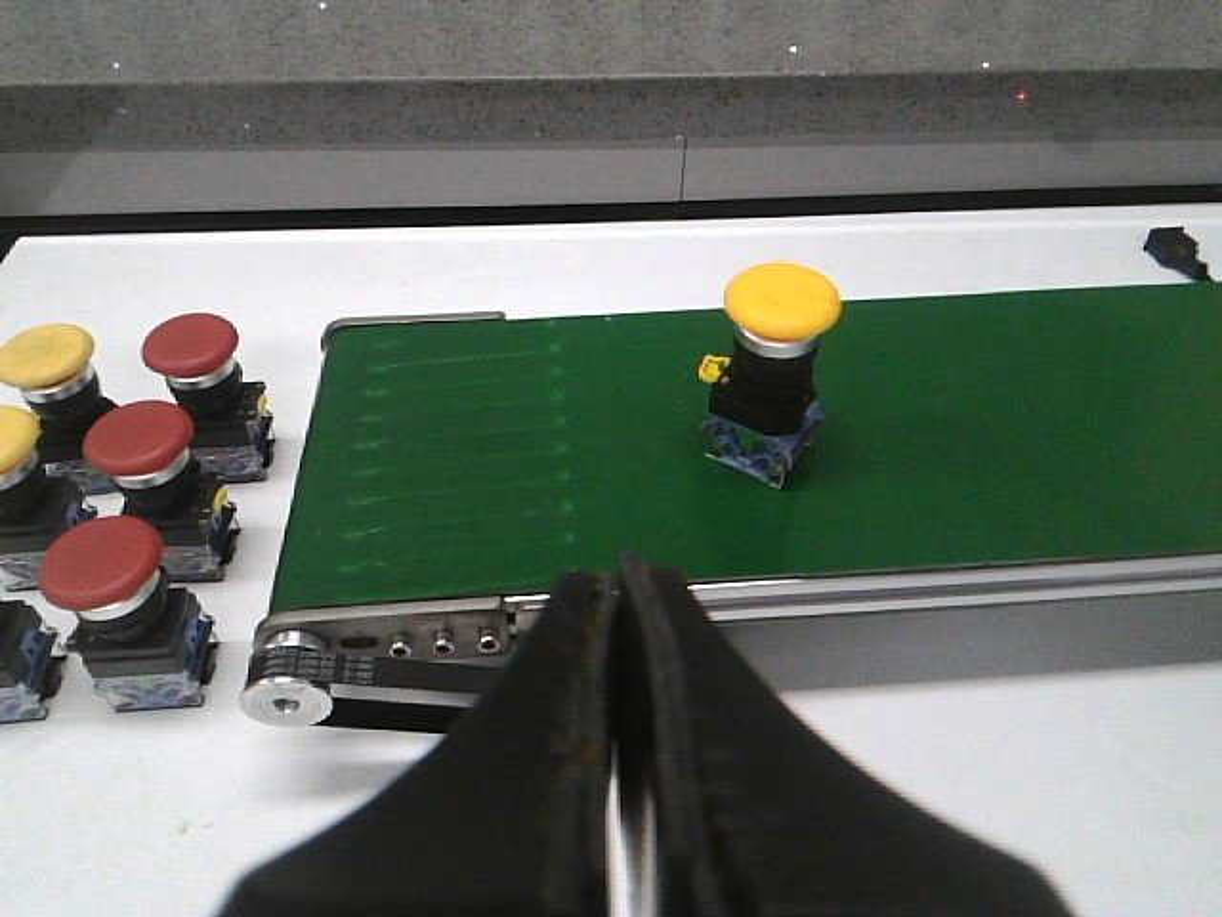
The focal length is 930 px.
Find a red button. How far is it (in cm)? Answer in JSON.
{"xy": [104, 558], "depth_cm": 31.3}
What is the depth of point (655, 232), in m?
0.59
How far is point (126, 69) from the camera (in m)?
0.53
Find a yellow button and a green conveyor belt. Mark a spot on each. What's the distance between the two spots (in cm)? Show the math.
Yellow button: at (778, 300), depth ~ 30.2 cm
Green conveyor belt: at (1007, 428), depth ~ 36.6 cm
Offset across the image ~ 10.9 cm
Depth offset = 36.6 - 30.2 = 6.4 cm
Total distance = sqrt(offset across the image**2 + depth offset**2) = sqrt(10.9**2 + 6.4**2) = 12.6 cm
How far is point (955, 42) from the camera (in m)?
0.56
